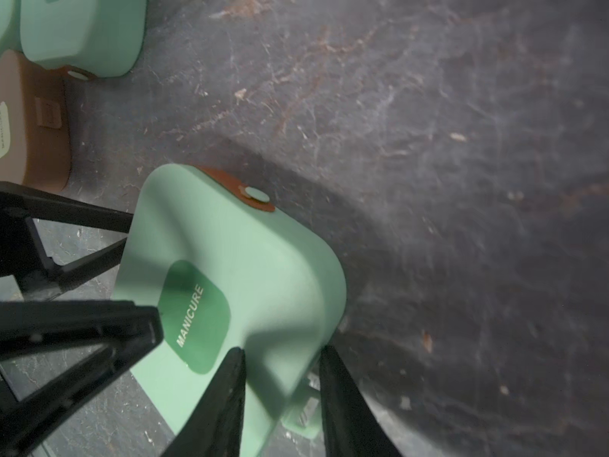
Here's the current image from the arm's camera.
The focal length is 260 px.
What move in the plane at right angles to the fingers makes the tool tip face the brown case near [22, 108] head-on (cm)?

20.0 centimetres to the left, 7.3 centimetres up

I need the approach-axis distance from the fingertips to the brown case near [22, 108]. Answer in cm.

about 14.4 centimetres

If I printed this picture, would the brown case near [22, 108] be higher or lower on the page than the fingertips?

higher

